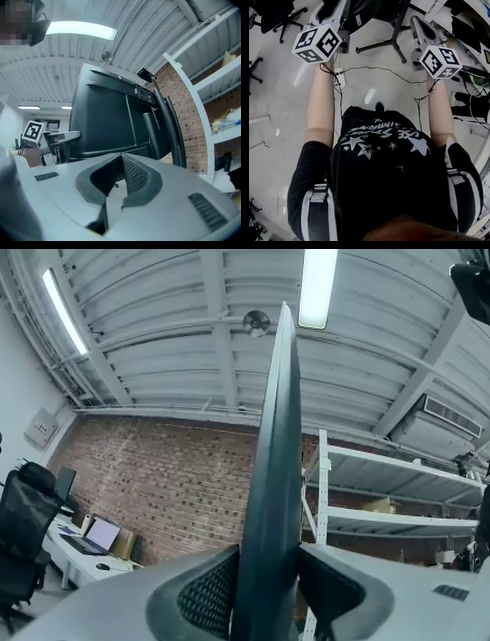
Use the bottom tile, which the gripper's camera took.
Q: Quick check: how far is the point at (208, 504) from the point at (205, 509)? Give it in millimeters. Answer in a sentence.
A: The distance from the point at (208, 504) to the point at (205, 509) is 46 mm.
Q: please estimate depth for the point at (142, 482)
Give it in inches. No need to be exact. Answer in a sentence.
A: Looking through the camera, the point at (142, 482) is about 67 in away.
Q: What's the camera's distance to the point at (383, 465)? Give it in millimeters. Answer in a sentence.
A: The z-distance from the camera to the point at (383, 465) is 929 mm.
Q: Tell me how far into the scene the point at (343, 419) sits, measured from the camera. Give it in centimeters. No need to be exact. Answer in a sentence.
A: The point at (343, 419) appears at a camera distance of 196 cm.
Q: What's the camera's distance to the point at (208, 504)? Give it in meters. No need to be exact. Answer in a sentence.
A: Measured from the camera, the point at (208, 504) is 1.49 m away.
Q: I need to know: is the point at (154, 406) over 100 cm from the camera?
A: yes
